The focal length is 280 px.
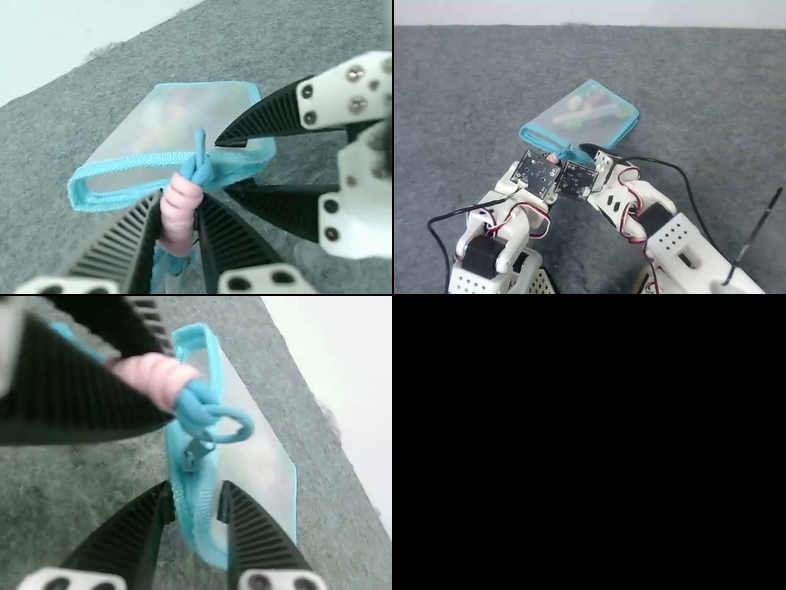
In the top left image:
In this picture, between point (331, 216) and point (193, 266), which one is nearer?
point (331, 216)

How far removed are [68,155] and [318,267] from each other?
0.915ft

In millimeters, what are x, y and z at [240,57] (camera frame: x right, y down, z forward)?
(54, -111, 335)

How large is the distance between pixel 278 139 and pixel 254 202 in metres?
0.117

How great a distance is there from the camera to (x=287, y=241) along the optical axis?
8.54 inches

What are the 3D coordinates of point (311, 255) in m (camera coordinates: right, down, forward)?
(0.087, 0.080, 0.208)

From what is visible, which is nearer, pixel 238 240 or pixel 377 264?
pixel 238 240

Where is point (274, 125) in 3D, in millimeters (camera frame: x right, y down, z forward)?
(41, -12, 144)

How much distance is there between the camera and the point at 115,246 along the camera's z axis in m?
0.088

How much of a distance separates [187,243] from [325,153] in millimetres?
178

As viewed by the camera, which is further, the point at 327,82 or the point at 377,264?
the point at 377,264

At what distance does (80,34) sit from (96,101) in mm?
139

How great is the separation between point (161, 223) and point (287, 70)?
0.817ft

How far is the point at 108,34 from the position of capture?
0.435m

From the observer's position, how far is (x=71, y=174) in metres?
0.309

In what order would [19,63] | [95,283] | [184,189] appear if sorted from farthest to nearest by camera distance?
[19,63]
[184,189]
[95,283]

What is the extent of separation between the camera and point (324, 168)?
23.8 centimetres

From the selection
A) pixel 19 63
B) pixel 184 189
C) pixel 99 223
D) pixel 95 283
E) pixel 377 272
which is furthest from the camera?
pixel 19 63

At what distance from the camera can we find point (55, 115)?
37.0cm

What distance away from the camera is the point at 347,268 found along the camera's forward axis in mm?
198

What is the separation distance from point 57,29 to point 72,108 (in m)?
0.140

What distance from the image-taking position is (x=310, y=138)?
0.256m

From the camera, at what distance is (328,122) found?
116 mm
